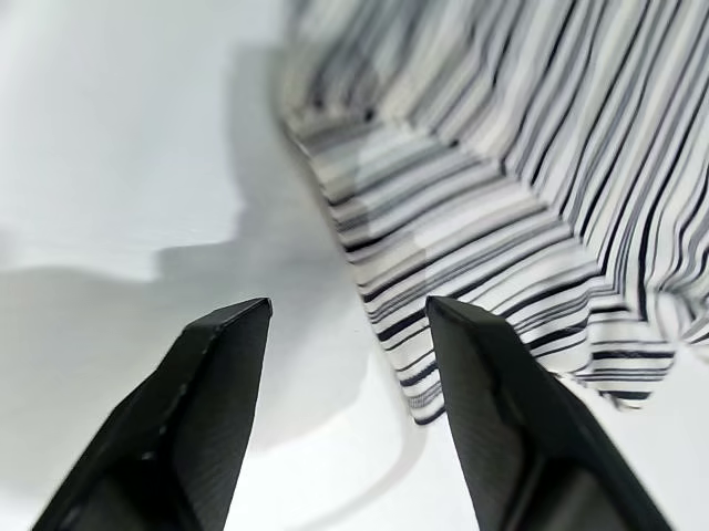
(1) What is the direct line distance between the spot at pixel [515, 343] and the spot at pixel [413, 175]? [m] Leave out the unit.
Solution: 0.078
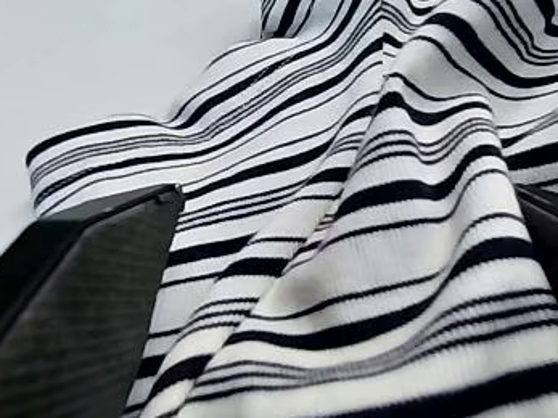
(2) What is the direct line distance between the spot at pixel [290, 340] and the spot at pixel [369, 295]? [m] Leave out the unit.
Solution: 0.015
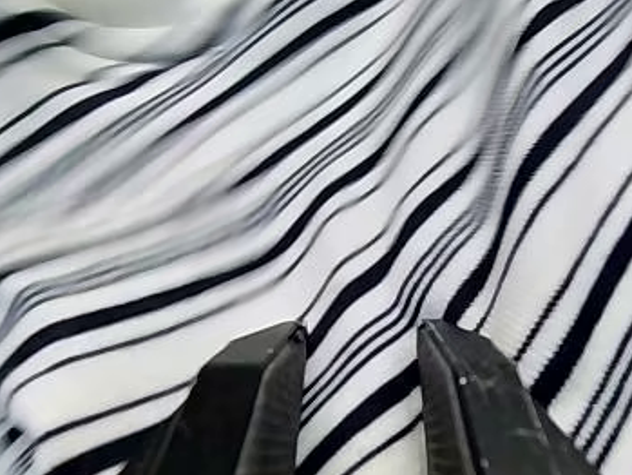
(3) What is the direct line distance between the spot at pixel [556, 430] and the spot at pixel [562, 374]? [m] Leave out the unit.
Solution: 0.028
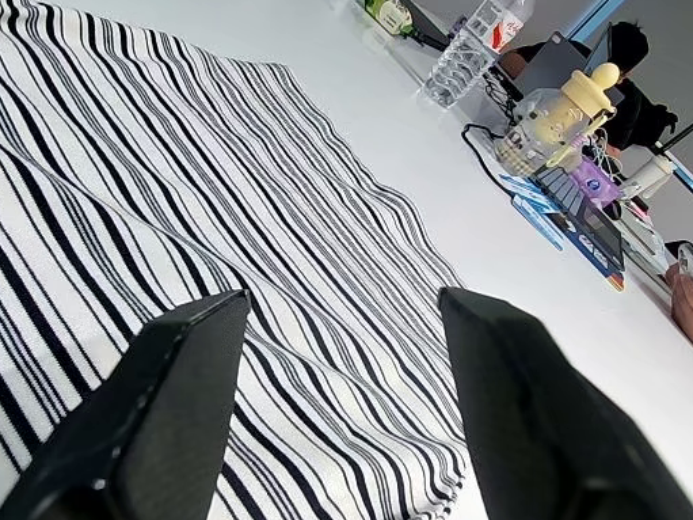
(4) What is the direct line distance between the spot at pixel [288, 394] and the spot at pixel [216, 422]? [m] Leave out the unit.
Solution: 0.085
